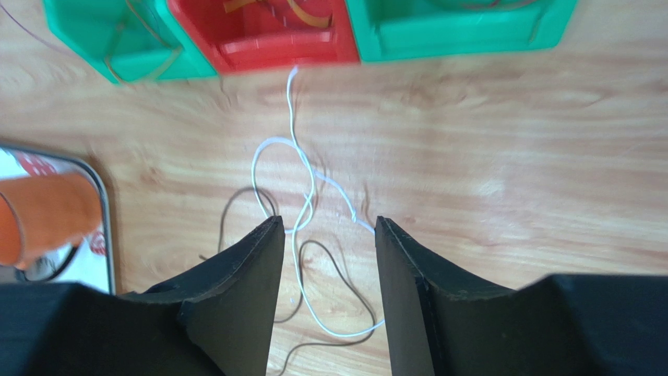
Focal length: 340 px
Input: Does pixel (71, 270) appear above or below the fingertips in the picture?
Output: below
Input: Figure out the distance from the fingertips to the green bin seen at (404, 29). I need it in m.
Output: 0.137 metres
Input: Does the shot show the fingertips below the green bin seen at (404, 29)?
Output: yes
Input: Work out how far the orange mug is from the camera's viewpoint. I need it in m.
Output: 0.346 metres
